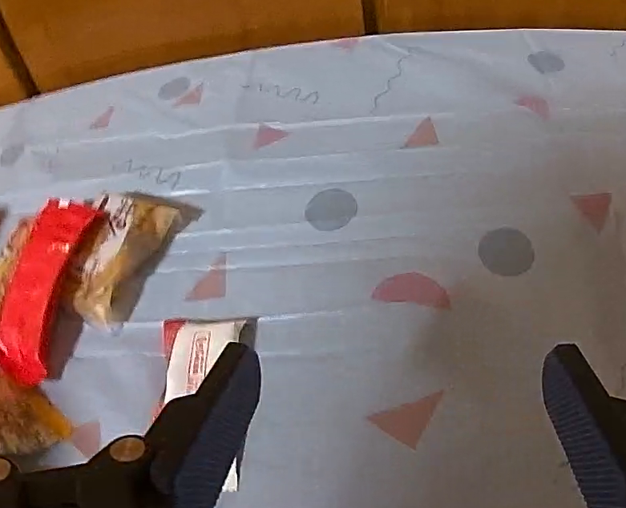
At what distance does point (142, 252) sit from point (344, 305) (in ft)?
0.404

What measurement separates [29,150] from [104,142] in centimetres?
9.1

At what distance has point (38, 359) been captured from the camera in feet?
0.805

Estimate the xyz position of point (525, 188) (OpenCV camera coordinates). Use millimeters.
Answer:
(125, -38, 271)

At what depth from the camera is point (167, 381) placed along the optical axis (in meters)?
0.225

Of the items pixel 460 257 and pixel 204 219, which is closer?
pixel 460 257

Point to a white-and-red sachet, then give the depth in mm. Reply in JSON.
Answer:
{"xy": [199, 348], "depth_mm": 235}

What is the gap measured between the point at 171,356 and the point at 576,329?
7.80 inches

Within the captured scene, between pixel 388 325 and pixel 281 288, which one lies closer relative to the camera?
pixel 388 325

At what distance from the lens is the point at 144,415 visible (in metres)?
0.233

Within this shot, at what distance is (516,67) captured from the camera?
339 millimetres

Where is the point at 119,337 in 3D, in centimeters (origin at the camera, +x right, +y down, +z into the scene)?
(-11.0, 4.8, 26.3)

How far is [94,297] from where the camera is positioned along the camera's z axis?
264 mm

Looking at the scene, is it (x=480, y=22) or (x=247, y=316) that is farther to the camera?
(x=480, y=22)

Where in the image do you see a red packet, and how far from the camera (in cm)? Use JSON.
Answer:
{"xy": [39, 284], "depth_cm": 26.5}

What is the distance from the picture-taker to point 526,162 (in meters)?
0.282

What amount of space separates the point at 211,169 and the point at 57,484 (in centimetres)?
27.1

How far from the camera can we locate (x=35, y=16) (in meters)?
0.403

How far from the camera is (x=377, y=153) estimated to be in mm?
308
